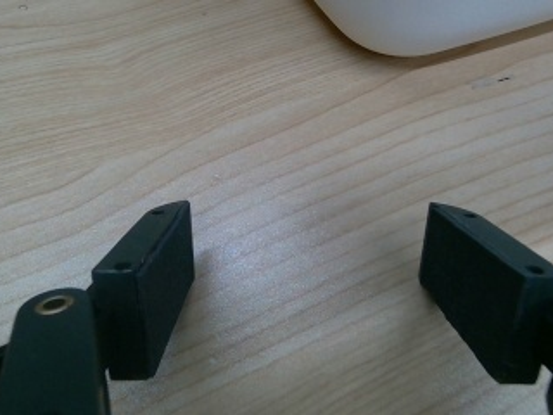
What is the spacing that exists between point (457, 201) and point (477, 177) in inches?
0.51

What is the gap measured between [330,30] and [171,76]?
7.0cm

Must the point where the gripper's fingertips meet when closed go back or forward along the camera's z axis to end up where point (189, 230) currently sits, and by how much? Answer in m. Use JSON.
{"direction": "back", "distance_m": 0.024}

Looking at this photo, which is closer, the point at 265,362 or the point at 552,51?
the point at 265,362

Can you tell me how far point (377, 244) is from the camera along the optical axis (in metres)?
0.113

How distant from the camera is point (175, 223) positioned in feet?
0.265

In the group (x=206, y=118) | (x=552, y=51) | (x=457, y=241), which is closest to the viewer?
(x=457, y=241)

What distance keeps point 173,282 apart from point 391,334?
0.059 metres

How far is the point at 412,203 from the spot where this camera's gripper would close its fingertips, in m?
0.037

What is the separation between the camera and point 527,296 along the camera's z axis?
0.061m

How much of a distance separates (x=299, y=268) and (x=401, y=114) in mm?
71

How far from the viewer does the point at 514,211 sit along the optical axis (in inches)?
4.66

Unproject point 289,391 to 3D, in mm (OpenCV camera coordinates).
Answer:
(3, 46, 93)

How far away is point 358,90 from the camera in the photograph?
0.470 ft

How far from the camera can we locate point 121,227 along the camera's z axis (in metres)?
0.114

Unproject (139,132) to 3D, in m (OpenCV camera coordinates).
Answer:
(-0.049, -0.027, 0.132)

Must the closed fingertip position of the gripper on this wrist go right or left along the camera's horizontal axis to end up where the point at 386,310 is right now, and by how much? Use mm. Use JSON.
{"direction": "right", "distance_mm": 22}

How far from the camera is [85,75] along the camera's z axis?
0.145 metres

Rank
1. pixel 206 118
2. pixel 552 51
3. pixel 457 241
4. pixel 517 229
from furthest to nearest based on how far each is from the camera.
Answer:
pixel 552 51 → pixel 206 118 → pixel 517 229 → pixel 457 241

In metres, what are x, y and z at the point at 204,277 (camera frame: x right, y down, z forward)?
(-0.021, 0.020, 0.107)

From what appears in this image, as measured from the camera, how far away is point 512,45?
157mm

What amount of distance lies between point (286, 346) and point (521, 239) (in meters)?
0.078

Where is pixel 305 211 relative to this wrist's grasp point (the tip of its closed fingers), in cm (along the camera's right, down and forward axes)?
(0.1, -0.6, 0.4)

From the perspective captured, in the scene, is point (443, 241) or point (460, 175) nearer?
point (443, 241)

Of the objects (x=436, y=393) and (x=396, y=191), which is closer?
(x=436, y=393)

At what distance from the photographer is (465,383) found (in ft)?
0.309

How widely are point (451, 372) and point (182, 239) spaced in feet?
0.247
